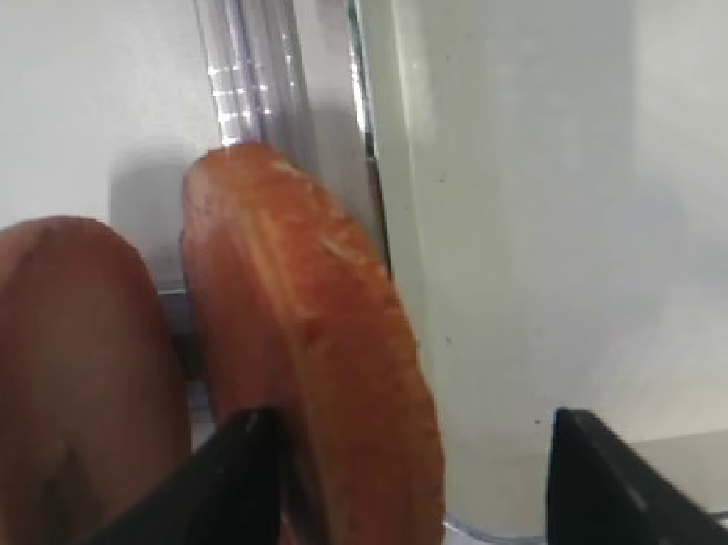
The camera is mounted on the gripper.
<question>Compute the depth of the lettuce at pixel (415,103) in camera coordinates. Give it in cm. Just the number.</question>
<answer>No lettuce visible.</answer>
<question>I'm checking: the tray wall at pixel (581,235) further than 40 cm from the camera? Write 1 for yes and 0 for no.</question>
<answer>0</answer>
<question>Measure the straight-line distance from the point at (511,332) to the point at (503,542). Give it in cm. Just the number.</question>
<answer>5.3</answer>
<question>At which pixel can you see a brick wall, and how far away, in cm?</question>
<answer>Not in this picture.</answer>
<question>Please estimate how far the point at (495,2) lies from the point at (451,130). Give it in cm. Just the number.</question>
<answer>3.1</answer>
